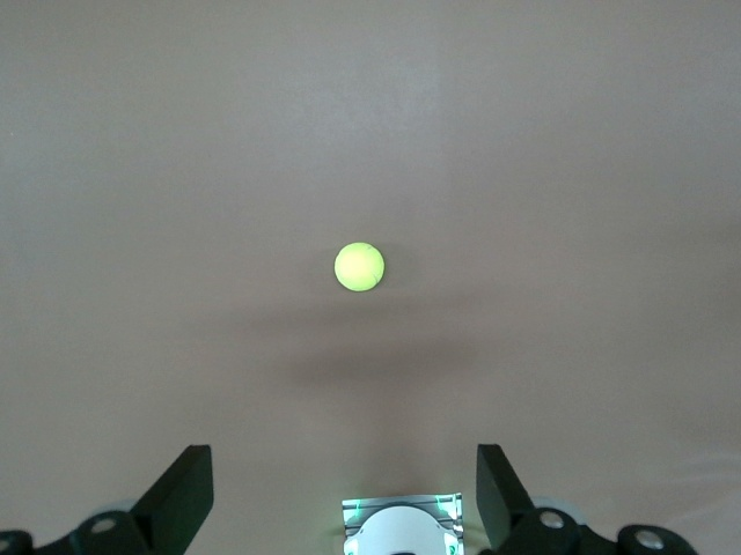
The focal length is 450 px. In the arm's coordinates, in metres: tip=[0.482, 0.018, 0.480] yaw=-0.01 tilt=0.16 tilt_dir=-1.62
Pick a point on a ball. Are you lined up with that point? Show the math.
Ball: pixel (360, 267)
Spot straight below the gripper: (368, 246)
Gap right in the image ≈ -0.010 m
Gap up in the image ≈ -0.025 m
Image right, in the arm's axes = (cos(yaw), sin(yaw)) = (cos(-0.01), sin(-0.01)) = (1.000, -0.010)
Image up, in the arm's axes = (-sin(yaw), cos(yaw)) = (0.010, 1.000)
Move = gap right · image right + gap up · image up = -0.010 · (1.000, -0.010) + (-0.025) · (0.010, 1.000) = (-0.010, -0.025) m
Goal = tip + move = (0.482, 0.018) + (-0.010, -0.025) = (0.472, -0.007) m
Distance to move = √((-0.010)² + (-0.025)²) = 0.027 m
Lined up (within 0.02 m)? 0.027 ≥ 0.02, so no
